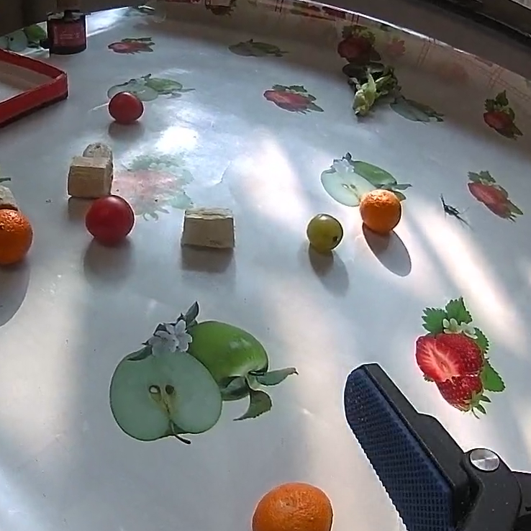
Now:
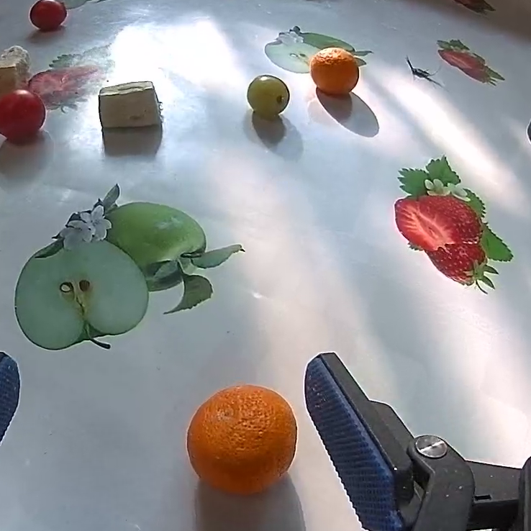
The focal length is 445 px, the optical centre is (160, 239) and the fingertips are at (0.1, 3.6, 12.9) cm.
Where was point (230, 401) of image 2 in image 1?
[289, 494]
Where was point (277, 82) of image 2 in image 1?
[334, 222]
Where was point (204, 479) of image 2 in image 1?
out of view
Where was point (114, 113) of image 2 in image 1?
[197, 235]
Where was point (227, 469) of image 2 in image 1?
out of view
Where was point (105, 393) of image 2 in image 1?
[186, 479]
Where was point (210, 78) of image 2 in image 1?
[273, 204]
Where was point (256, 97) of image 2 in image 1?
[315, 234]
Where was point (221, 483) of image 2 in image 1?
out of view
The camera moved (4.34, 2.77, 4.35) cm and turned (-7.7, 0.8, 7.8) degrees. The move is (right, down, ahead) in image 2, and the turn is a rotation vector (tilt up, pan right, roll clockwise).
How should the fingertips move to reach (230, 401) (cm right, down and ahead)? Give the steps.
In image 1: (289, 494)
Lens distortion: too large to triangulate
Depth ≈ 12.8 cm
Right of the camera ≈ 2.1 cm
Down from the camera ≈ 4.9 cm
Offset = (right, down, depth) − fingertips = (2.1, 4.9, 12.8) − (0.1, 3.6, 12.9) = (2.0, 1.3, -0.1) cm
Between the fingers? maybe
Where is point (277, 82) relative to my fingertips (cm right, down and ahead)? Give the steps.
In image 1: (334, 222)
Lens distortion: too large to triangulate
Depth ≈ 25.3 cm
Right of the camera ≈ 7.1 cm
Down from the camera ≈ -9.6 cm
Offset = (right, down, depth) − fingertips = (7.1, -9.6, 25.3) − (0.1, 3.6, 12.9) = (7.0, -13.2, 12.4) cm
Between the fingers? no
